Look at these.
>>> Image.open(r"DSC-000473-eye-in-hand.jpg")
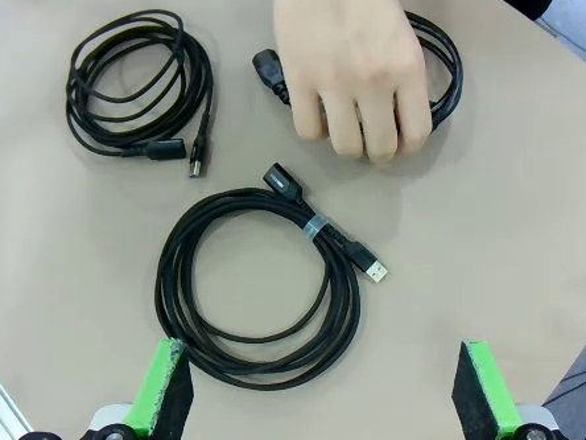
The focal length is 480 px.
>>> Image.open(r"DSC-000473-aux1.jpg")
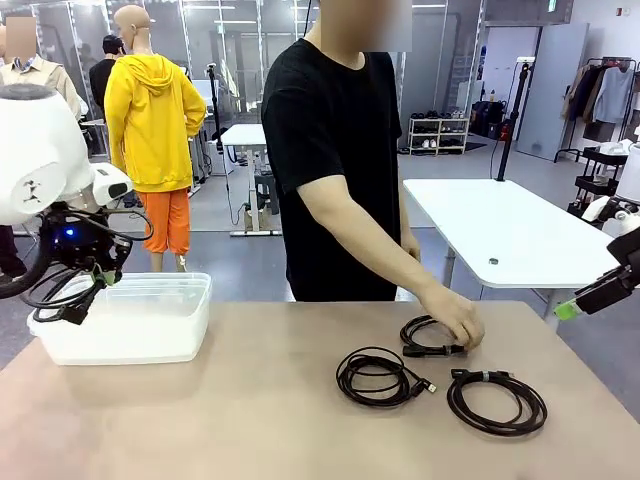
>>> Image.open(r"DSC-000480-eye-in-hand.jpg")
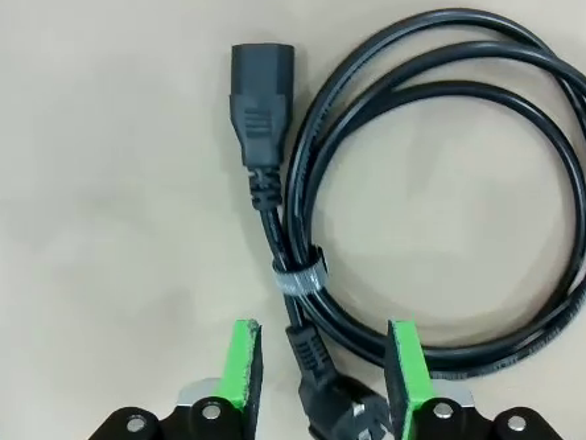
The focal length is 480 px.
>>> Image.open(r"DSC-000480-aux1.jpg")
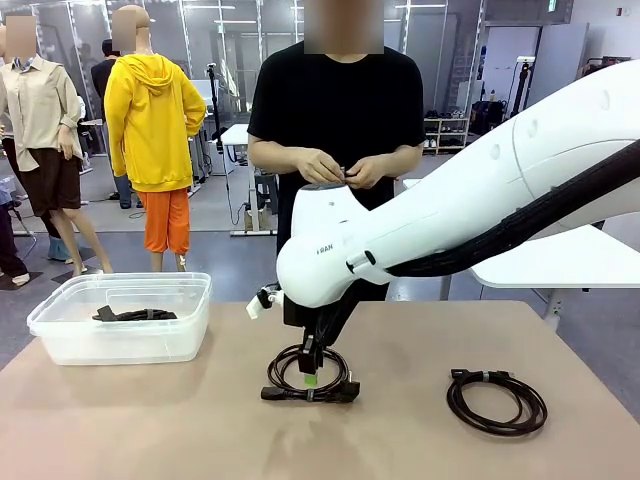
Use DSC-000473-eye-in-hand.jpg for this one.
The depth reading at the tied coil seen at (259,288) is 36.6cm.
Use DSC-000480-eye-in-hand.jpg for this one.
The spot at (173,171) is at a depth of 19.2cm.
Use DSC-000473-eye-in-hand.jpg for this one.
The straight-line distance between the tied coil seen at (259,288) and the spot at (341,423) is 12.1cm.
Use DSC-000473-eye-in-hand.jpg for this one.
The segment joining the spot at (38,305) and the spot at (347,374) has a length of 27.4cm.
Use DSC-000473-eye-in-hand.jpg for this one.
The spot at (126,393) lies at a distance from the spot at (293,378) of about 14.0cm.
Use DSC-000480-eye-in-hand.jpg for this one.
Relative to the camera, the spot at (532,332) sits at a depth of 19.6cm.
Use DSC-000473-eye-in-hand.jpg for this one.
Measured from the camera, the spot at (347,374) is 34.2cm away.
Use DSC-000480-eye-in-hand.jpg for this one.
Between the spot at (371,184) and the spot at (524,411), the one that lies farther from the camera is the spot at (371,184).
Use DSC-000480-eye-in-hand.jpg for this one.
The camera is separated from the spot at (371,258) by 20.0cm.
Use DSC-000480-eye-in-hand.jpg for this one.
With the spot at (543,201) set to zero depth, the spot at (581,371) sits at 3.0cm.
